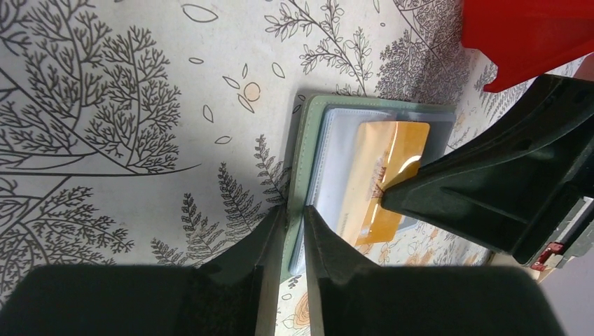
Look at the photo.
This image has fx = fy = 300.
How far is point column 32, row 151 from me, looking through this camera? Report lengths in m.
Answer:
0.079 meters
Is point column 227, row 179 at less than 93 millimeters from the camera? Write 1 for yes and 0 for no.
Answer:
0
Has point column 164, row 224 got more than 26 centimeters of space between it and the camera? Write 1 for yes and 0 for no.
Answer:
0
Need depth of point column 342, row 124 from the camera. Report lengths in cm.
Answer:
14.5 centimeters
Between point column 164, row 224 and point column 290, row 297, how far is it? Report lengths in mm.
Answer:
107 millimeters
